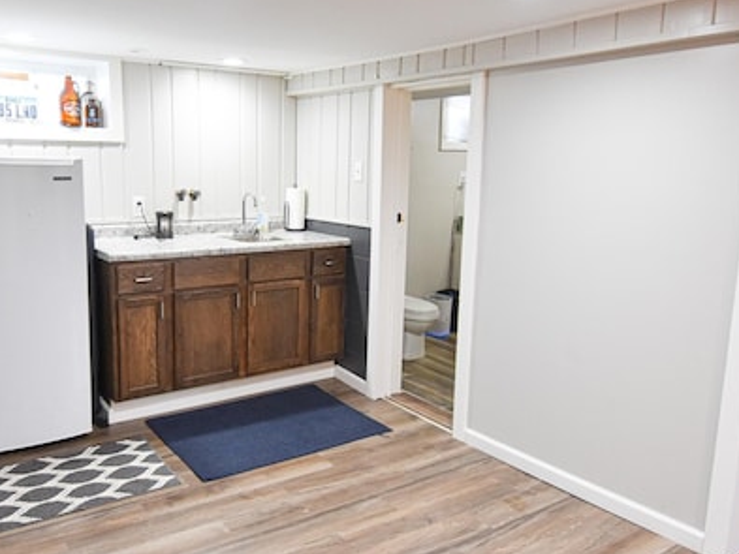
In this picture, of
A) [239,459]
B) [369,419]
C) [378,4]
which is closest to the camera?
[378,4]

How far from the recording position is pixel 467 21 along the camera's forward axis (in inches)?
108

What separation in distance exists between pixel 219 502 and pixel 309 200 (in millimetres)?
2310

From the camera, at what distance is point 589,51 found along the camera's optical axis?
270 cm

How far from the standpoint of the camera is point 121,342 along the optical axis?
3.31m

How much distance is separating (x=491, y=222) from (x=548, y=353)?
0.67 metres

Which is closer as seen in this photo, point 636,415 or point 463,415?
point 636,415

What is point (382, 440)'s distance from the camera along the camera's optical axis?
11.3 ft

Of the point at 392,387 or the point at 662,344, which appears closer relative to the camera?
the point at 662,344

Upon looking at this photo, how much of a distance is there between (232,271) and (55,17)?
161 centimetres

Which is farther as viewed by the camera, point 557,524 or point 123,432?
point 123,432

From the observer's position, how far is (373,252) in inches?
154

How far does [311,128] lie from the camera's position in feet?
14.4

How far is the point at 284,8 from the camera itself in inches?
97.6

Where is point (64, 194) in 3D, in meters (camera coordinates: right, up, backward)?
(-1.46, 0.40, -2.91)

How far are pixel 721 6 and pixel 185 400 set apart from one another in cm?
309

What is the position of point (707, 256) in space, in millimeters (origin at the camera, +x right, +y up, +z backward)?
(1211, 76, -2514)

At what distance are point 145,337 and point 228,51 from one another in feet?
5.35

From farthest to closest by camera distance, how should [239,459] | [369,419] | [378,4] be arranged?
1. [369,419]
2. [239,459]
3. [378,4]

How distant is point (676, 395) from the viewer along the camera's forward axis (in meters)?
2.65

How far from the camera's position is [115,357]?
10.8ft

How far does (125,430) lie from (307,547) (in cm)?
143

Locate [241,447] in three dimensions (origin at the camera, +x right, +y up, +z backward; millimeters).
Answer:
(-657, -872, -3218)
